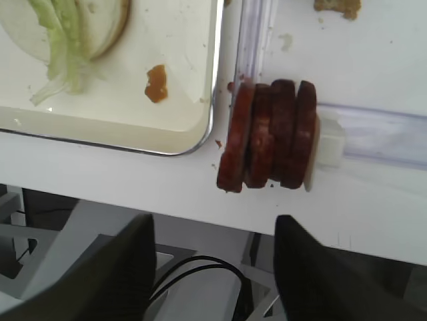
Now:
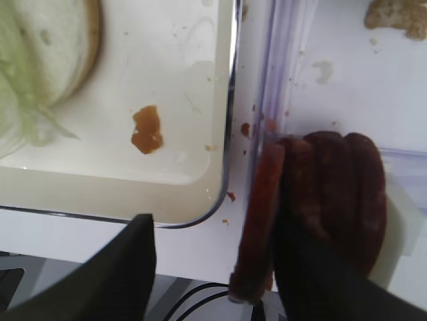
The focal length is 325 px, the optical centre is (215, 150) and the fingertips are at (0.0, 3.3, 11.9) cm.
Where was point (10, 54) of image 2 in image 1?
[68, 13]
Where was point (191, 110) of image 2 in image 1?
[189, 69]
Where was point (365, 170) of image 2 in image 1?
[303, 97]
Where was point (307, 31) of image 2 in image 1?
[274, 12]
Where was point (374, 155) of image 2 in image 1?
[311, 90]
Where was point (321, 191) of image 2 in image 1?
[271, 109]
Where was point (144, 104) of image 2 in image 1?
[156, 64]
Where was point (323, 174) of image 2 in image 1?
[273, 98]
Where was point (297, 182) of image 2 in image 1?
[256, 102]
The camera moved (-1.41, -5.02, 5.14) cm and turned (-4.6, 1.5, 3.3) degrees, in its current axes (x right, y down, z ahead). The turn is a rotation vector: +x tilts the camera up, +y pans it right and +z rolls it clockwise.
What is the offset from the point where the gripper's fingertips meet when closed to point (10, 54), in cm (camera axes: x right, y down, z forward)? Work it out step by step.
Same point in image 1: (68, 13)
Lens distortion: small
With the camera's turn undone = (68, 13) rotated by (4.6, -1.5, -3.3) degrees = (43, -11)
Disparity in y = -11 - 54 = -65 px
Pixels from centre = -11 - 150 = -161 px
Depth = (focal length * move down - pixels from centre * move ahead) / disparity = (325 * (-5.02) - (-161) * 5.14) / (-65) = (-1631.5 - (-827.54)) / (-65) = -803.96 / (-65) = 12.4 cm
Right of the camera = (x - centre x) * depth / focal length = (10 - 215) * 12.4 / 325 = -7.8 cm
Down from the camera = (y - centre y) * depth / focal length = (54 - 150) * 12.4 / 325 = -3.7 cm
From the fingertips = (right, down, depth) - fingertips = (-7.8, -3.7, 12.4) - (0.0, 3.3, 11.9) = (-7.8, -7.0, 0.5) cm
Between the fingers? no
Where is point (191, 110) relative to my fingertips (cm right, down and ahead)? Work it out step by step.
Same point in image 1: (189, 69)
Lens distortion: small
With the camera's turn undone = (189, 69) rotated by (4.6, -1.5, -3.3) degrees = (174, 42)
Disparity in y = 42 - 110 = -68 px
Pixels from centre = 42 - 150 = -108 px
Depth = (focal length * move down - pixels from centre * move ahead) / disparity = (325 * (-5.02) - (-108) * 5.14) / (-68) = (-1631.5 - (-555.12)) / (-68) = -1076.38 / (-68) = 15.8 cm
Right of the camera = (x - centre x) * depth / focal length = (191 - 215) * 15.8 / 325 = -1.2 cm
Down from the camera = (y - centre y) * depth / focal length = (110 - 150) * 15.8 / 325 = -1.9 cm
From the fingertips = (right, down, depth) - fingertips = (-1.2, -1.9, 15.8) - (0.0, 3.3, 11.9) = (-1.2, -5.2, 3.9) cm
Between the fingers? no
